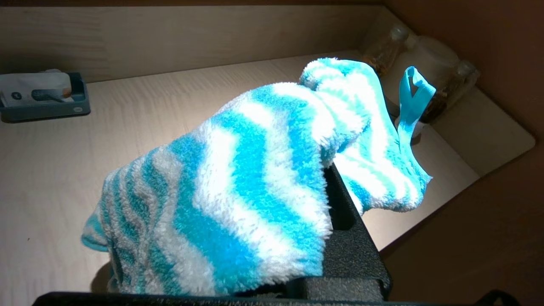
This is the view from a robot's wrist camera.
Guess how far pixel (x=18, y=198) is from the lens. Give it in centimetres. 37.9 cm
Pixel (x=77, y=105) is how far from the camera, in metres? 0.457 m
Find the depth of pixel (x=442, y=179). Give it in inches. 26.3 in
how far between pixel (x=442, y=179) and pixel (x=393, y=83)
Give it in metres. 0.265 m
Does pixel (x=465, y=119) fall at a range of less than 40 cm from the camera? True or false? false
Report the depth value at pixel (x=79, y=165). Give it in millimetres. 429 mm
